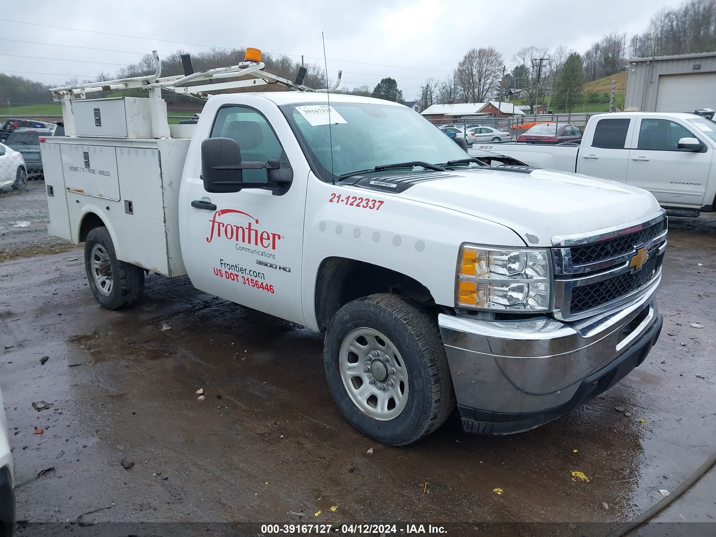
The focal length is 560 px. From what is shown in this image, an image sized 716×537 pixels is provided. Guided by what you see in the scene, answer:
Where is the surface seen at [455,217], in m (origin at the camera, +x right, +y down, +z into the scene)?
(0.49, -0.26, 2.79)

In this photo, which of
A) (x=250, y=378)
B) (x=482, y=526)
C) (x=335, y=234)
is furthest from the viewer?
(x=250, y=378)

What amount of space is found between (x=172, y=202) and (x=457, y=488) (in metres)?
3.18

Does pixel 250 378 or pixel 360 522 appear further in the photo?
pixel 250 378

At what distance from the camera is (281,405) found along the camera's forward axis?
383 cm

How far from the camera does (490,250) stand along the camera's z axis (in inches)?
104

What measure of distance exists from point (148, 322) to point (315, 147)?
2.86m

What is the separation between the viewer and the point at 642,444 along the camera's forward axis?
10.9 ft

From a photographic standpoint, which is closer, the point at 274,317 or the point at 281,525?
the point at 281,525

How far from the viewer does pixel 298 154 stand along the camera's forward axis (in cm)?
363

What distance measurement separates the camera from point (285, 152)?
3711mm

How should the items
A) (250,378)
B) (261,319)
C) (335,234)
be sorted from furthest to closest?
1. (261,319)
2. (250,378)
3. (335,234)

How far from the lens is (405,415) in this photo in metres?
3.07

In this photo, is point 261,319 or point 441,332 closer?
point 441,332

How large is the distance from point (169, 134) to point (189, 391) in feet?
7.81

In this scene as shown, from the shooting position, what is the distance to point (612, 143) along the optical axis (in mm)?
9719

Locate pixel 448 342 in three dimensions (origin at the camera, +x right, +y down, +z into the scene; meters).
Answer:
(0.45, 0.37, 2.76)

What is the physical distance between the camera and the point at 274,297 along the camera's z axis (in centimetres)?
387

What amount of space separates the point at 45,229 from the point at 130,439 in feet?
27.9

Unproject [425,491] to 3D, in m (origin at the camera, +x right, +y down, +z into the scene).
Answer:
(0.35, 1.16, 2.90)

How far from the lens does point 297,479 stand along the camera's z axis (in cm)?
301

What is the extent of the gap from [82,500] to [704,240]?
945 cm

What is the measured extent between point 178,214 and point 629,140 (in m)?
8.04
